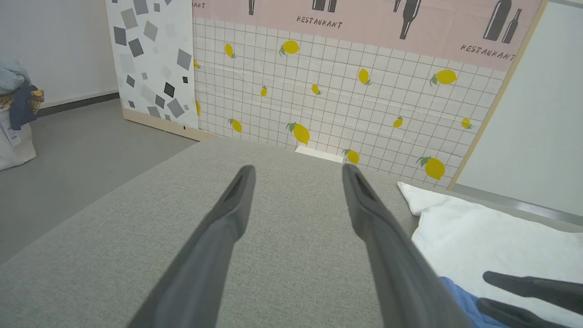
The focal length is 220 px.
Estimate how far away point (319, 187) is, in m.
0.401
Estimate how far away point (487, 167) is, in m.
1.035
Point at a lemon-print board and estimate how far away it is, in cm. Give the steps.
Location: (345, 89)
Edge pixels: (195, 94), (496, 94)
Size in pixels = 496 - 195 = 301 px
Physical size ~ 130.1 cm
Distance from the camera = focal length * physical size / size in pixels = 220 * 130.1 / 301 = 95.1 cm
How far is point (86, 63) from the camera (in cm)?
146.2
